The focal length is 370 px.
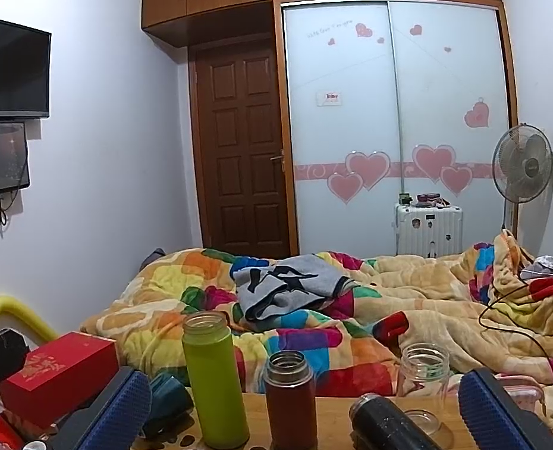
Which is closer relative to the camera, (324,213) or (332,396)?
(332,396)

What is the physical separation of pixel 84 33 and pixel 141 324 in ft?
6.004

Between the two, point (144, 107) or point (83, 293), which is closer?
point (83, 293)

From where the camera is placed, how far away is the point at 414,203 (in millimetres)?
1935

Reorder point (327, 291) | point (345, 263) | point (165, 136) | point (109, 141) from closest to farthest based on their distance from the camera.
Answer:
point (327, 291) < point (345, 263) < point (109, 141) < point (165, 136)

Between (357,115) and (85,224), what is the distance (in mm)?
1757

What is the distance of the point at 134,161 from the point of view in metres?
2.364

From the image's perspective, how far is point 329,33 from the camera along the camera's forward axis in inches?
86.37

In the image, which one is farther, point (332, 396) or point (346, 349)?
point (346, 349)

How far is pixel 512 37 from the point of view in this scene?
1.853m

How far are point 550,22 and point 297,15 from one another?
159.2cm

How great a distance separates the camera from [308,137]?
235.5cm

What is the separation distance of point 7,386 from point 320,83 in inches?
89.89

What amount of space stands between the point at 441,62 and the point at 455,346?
2028 mm

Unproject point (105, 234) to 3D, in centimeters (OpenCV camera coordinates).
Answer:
(-100.8, 3.2, 200.4)

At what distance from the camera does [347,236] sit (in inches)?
94.85

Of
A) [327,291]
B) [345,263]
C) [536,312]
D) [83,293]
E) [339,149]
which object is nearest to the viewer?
[536,312]

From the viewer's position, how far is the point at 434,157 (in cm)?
219.3

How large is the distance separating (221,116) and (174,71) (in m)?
0.609

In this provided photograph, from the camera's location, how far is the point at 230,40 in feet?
9.537

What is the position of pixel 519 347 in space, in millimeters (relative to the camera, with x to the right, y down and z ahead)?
(572, 274, 693)

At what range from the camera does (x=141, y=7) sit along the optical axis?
2315mm

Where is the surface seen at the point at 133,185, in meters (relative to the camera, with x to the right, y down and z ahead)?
(-0.964, -0.283, 2.349)
